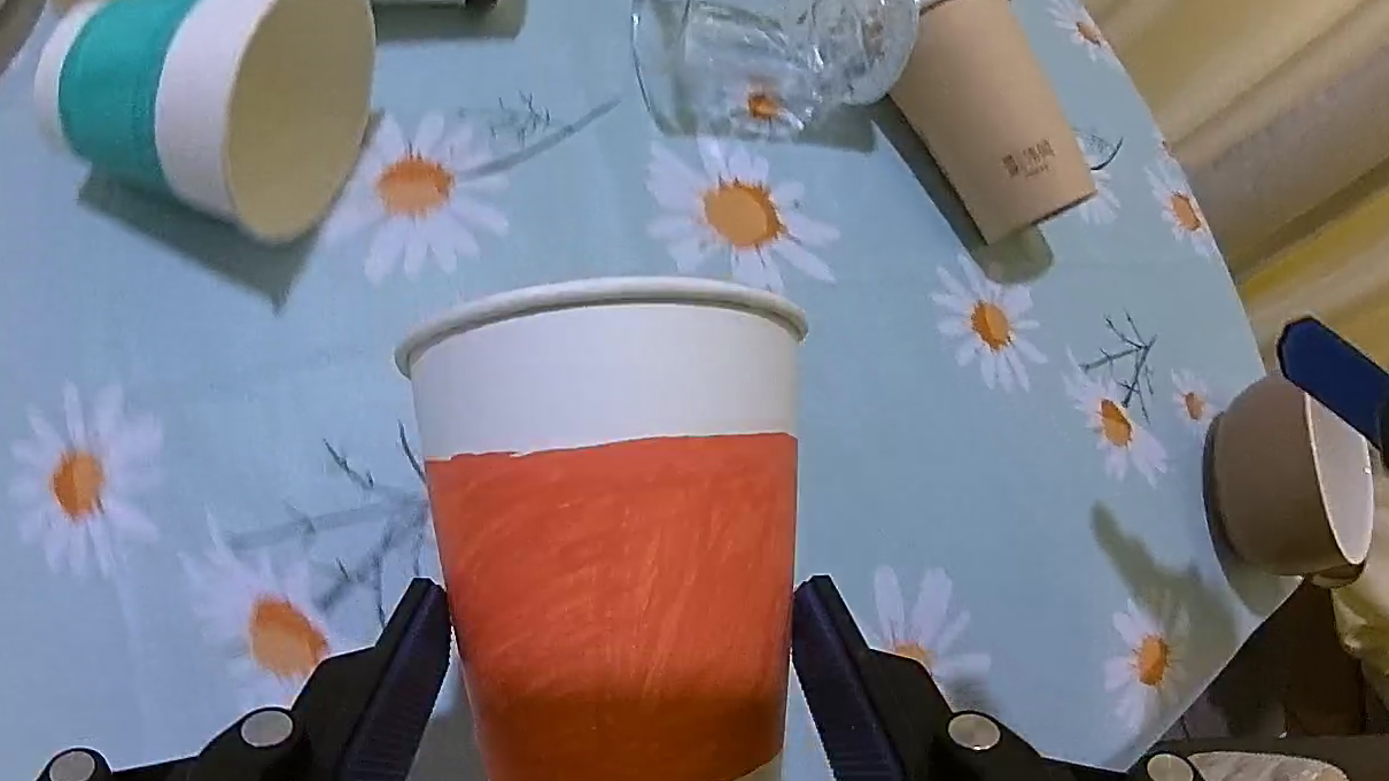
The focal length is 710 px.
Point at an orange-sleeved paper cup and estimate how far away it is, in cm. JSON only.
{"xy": [606, 432], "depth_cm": 9.8}
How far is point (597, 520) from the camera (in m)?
0.10
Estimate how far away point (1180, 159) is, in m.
0.63
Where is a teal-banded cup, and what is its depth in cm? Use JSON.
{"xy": [223, 95], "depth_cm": 12.6}
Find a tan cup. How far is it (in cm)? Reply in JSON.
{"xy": [976, 95], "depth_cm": 21.1}
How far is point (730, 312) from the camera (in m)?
0.10
